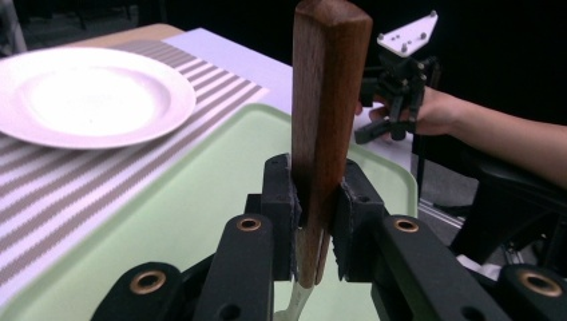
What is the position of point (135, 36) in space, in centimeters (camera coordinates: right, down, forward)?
(-29.2, -24.5, 56.9)

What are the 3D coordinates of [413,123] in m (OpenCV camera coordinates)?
(0.154, -0.044, 0.341)

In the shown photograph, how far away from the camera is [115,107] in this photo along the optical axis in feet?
1.163

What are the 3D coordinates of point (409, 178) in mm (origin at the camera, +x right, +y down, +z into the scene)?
(174, 24, 399)

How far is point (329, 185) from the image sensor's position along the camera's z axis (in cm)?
8.2

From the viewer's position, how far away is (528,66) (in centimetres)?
96.5

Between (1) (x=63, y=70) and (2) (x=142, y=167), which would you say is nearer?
(2) (x=142, y=167)

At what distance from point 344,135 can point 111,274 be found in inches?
8.78

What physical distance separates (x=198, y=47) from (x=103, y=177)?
37.4cm

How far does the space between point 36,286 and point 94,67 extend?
0.291 metres

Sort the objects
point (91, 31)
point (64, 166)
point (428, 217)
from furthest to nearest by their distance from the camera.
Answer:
point (91, 31) > point (428, 217) > point (64, 166)

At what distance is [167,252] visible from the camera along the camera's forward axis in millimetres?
241

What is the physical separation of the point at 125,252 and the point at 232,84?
33.0 cm

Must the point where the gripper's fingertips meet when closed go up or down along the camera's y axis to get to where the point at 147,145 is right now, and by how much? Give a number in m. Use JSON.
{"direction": "up", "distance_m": 0.025}

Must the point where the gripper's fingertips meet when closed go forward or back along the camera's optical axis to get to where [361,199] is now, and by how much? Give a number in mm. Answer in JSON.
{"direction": "back", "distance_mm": 33}

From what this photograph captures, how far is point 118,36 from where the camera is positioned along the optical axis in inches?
21.80

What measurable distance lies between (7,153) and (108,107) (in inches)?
4.29

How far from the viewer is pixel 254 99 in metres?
0.474

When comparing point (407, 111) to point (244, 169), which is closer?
point (244, 169)

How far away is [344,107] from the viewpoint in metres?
0.068

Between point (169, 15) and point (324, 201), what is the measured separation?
5.205ft

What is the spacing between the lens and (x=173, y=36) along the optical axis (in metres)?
0.579

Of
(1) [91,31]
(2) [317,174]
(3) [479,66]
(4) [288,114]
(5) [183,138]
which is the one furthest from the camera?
(1) [91,31]

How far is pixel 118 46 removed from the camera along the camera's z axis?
51.5cm

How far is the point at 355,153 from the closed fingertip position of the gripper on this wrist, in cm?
32.4

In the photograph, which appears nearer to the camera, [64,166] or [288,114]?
[64,166]

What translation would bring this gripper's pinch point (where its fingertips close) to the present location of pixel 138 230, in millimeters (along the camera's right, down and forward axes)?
(-134, 53, 134)
